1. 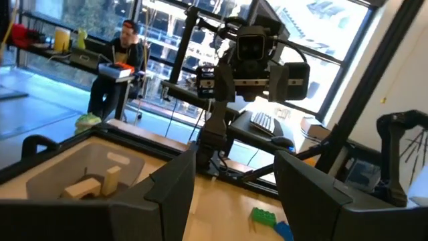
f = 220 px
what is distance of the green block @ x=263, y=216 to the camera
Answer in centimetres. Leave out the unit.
58.6
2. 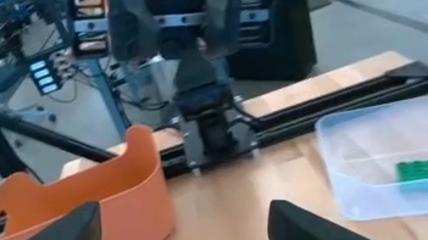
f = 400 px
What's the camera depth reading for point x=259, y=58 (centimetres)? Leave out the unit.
265.4
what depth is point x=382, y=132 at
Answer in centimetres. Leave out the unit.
64.3
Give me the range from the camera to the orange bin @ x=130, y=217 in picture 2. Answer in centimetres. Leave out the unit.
50.6
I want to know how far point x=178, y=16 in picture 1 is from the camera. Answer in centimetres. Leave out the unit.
324.9
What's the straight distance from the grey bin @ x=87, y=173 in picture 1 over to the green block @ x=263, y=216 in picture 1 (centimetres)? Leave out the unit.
46.5
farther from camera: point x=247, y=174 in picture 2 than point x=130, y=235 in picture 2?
yes
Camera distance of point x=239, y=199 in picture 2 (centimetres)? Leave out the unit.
60.0
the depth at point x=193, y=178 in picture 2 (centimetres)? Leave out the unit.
67.5
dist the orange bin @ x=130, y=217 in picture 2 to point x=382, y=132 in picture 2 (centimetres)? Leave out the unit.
40.3
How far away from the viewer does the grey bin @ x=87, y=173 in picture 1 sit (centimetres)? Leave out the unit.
51.9
